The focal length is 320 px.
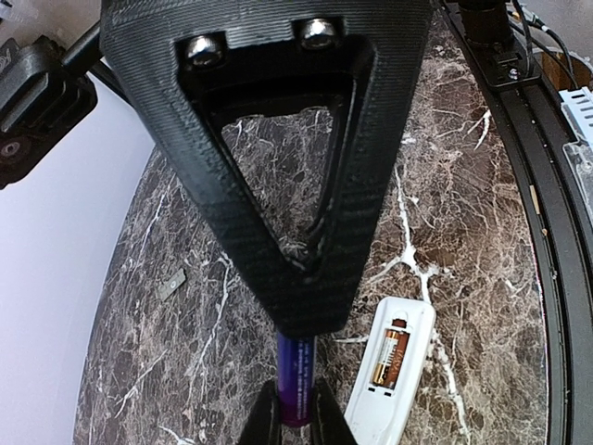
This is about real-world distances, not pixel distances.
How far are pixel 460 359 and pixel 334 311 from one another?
0.201 meters

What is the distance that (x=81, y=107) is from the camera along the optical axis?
0.261 feet

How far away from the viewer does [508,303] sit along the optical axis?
20.0 cm

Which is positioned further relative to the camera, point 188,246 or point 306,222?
point 188,246

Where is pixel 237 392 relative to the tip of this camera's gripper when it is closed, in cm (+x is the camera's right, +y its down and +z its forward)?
(-5.6, 12.2, 20.5)

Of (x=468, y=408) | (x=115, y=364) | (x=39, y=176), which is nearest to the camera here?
(x=468, y=408)

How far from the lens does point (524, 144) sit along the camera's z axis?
9.54 inches

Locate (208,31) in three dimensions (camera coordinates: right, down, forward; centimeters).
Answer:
(-1.5, -3.5, 4.9)

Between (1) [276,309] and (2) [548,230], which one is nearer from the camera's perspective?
(1) [276,309]

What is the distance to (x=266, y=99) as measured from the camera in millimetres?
80

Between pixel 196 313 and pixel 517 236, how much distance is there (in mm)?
364

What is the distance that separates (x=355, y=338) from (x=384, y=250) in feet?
0.278

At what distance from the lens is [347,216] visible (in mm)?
62

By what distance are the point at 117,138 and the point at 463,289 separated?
786mm

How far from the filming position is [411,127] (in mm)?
331

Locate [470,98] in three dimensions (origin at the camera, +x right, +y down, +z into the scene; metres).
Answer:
(0.206, -0.142, 0.301)

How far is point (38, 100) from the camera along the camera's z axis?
6.2cm

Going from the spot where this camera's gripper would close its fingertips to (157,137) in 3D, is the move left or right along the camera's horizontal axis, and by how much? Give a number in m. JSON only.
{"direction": "left", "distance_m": 0.027}

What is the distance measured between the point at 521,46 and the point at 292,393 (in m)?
0.435

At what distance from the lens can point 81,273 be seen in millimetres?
565

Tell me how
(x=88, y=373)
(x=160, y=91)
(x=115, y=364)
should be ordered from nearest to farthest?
(x=160, y=91)
(x=115, y=364)
(x=88, y=373)

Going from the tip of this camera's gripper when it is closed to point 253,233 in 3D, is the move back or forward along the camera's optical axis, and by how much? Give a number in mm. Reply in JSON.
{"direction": "back", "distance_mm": 30}

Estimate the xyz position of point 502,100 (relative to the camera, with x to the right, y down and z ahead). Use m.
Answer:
(0.234, -0.135, 0.275)

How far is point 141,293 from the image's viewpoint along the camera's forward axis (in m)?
0.478

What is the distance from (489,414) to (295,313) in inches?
8.43

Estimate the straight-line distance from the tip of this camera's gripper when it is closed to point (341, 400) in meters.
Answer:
0.181
